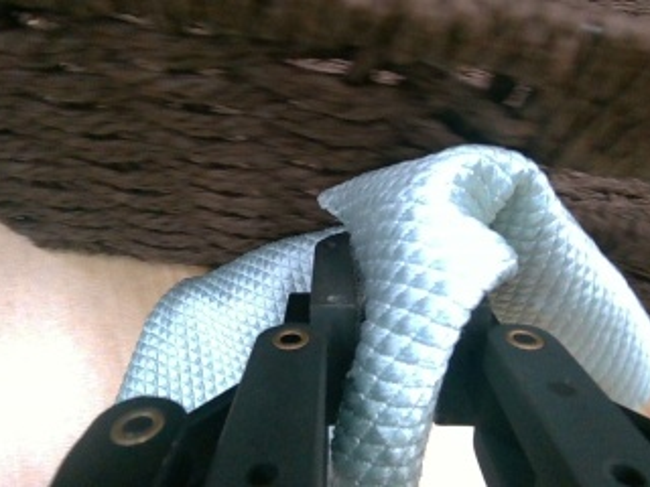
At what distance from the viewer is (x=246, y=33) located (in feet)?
0.226

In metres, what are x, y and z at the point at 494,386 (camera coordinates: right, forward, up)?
(0.026, 0.067, -0.022)

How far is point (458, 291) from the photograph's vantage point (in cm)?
7.0

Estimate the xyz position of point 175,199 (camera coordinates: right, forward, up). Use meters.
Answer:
(-0.041, 0.124, 0.012)

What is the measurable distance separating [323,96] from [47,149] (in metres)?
0.073

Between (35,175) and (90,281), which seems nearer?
(35,175)

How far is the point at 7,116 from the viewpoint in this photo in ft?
0.326

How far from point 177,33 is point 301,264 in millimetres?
52

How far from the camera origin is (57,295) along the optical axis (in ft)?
0.530

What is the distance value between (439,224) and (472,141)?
14 mm

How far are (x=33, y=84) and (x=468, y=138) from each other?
0.084m

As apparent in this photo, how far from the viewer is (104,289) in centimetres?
16.3

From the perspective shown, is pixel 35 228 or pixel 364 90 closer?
pixel 364 90

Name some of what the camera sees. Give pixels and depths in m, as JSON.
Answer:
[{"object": "cloth", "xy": [439, 262], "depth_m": 0.071}, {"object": "woven wall", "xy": [214, 132], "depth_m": 0.094}]

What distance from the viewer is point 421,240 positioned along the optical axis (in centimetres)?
7.2

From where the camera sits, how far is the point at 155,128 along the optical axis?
0.096 m

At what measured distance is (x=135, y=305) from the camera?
0.161 meters

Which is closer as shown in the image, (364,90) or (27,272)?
(364,90)
